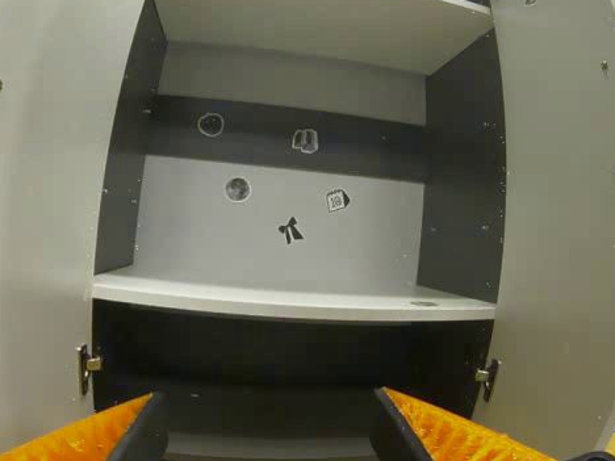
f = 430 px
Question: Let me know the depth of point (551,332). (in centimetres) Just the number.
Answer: 36

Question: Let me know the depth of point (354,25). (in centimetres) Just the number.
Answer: 55

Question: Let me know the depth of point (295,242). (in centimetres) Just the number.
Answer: 69

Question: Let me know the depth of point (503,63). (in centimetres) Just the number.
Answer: 46

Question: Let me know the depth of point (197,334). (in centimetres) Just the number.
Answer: 64

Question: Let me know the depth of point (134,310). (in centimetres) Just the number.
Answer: 62

